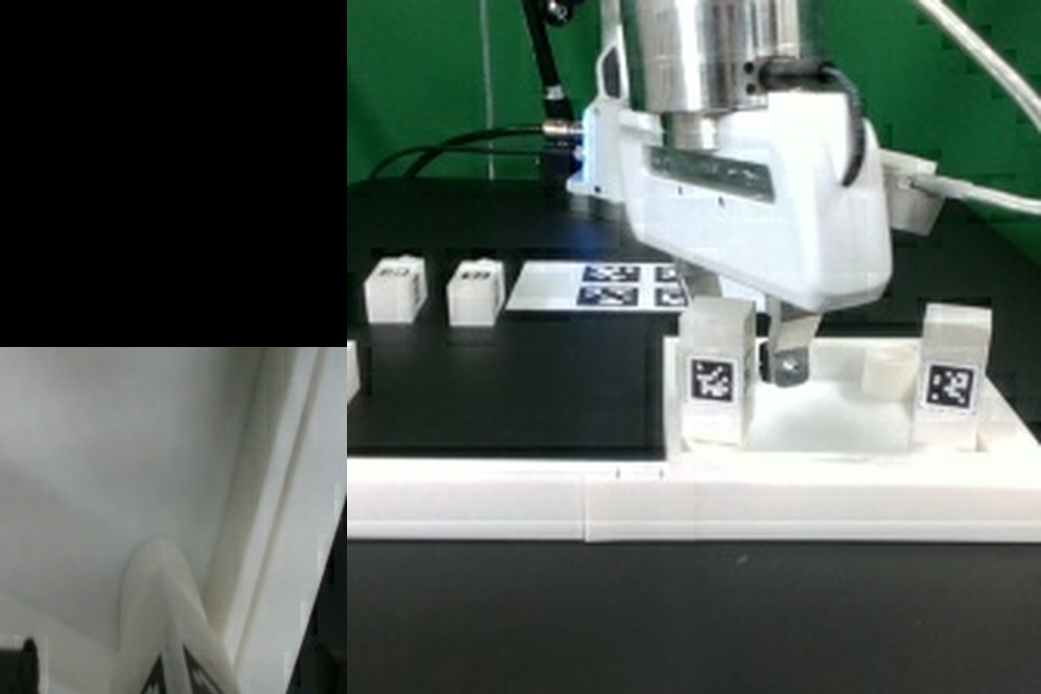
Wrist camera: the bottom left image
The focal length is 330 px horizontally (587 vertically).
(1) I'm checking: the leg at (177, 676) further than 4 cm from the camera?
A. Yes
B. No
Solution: A
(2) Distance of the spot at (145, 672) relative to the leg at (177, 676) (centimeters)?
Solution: 1.4 cm.
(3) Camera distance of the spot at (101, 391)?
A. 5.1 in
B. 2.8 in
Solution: A
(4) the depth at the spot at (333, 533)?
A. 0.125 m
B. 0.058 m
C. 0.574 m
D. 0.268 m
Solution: A
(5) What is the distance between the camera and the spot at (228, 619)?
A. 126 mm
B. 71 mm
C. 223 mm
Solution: A
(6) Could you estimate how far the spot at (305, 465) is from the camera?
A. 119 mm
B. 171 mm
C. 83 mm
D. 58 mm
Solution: A
